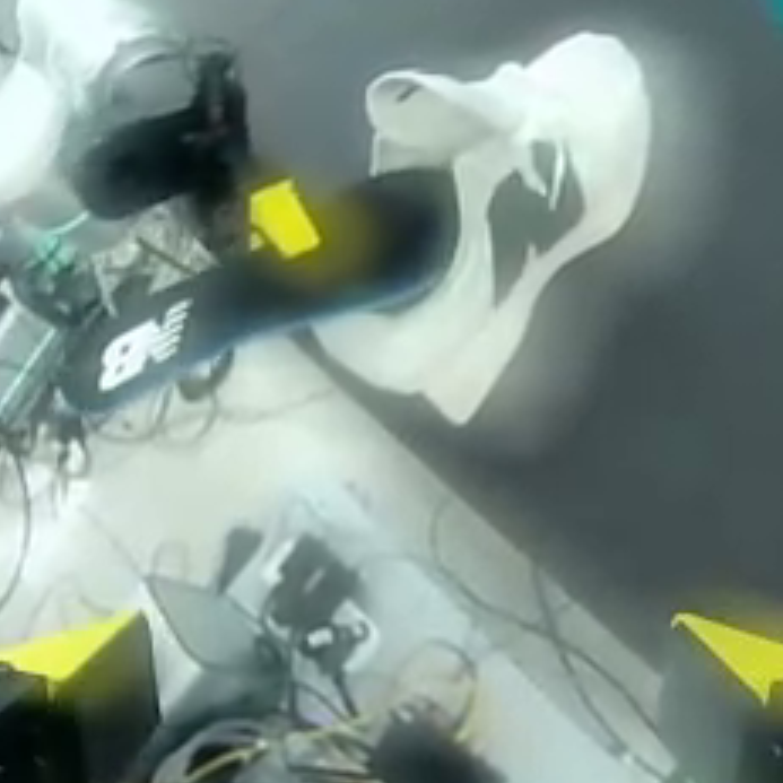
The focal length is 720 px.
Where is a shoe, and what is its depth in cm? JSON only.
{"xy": [544, 147], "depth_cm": 39.0}
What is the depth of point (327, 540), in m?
1.231
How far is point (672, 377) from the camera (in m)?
0.377
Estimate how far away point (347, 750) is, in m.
1.025
